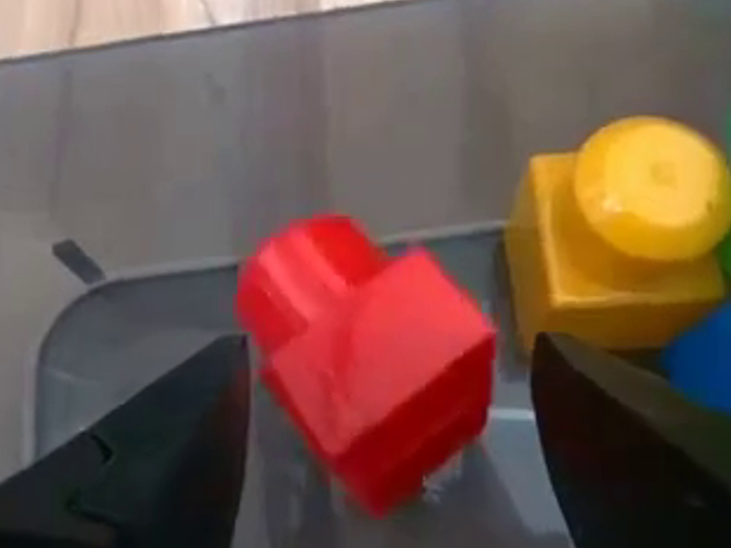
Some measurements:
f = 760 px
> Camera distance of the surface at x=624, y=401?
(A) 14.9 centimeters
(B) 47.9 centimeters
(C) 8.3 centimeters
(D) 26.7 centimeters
C
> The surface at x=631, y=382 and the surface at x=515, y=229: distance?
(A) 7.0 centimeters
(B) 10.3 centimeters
A
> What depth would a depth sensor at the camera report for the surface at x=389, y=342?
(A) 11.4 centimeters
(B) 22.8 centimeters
A
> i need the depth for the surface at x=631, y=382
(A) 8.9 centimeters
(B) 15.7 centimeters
A
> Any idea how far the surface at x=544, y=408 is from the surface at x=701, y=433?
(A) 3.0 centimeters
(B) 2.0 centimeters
A
